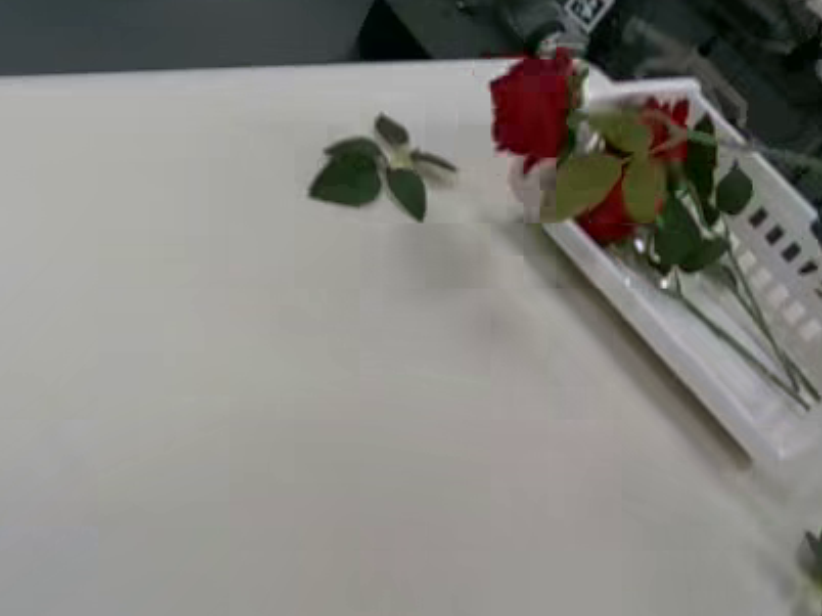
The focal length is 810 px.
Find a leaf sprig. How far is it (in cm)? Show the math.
Pixel: (350, 170)
Edge pixels: (331, 143), (425, 209)
Size in pixels = √((425 - 331)² + (209 - 143)²) = 115 px
Actual size ≈ 9.1 cm
Depth = focal length × actual size / size in pixels = 810 × 9.1 / 115 = 64.1 cm
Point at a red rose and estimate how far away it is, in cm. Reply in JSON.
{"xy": [540, 89], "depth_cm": 59.2}
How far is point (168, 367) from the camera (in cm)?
44.9
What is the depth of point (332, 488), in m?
0.456
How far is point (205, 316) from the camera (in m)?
0.483
